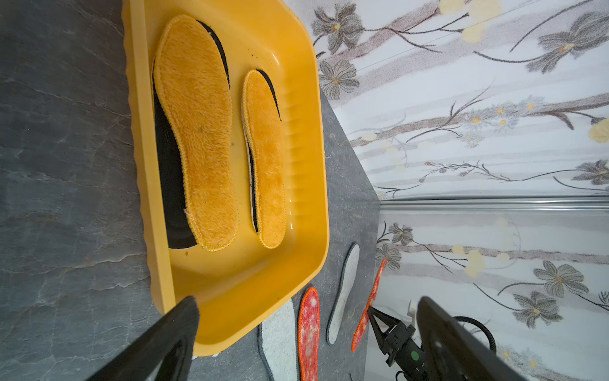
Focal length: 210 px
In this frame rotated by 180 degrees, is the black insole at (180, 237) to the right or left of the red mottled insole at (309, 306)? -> right
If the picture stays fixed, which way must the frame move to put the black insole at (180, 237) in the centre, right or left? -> left
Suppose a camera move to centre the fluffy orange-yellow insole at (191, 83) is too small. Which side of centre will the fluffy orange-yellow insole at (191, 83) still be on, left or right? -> left
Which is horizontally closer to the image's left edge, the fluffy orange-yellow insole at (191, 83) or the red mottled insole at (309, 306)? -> the fluffy orange-yellow insole
